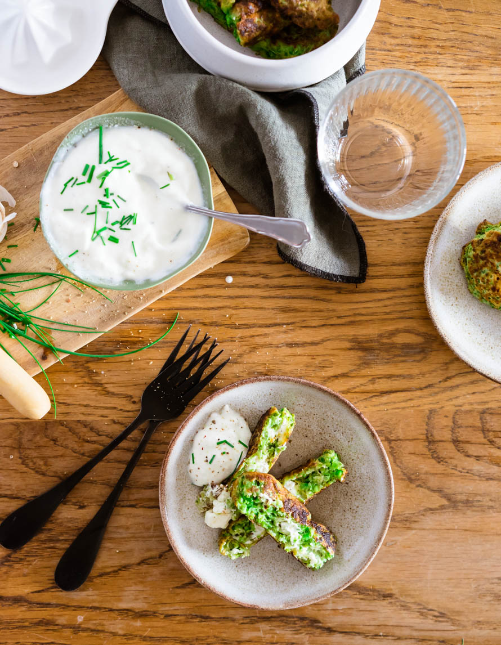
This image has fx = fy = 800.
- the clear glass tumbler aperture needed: 9.8 cm
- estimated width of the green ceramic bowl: 10.7 cm
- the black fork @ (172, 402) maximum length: 19.6 cm
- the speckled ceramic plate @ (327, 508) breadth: 15.6 cm
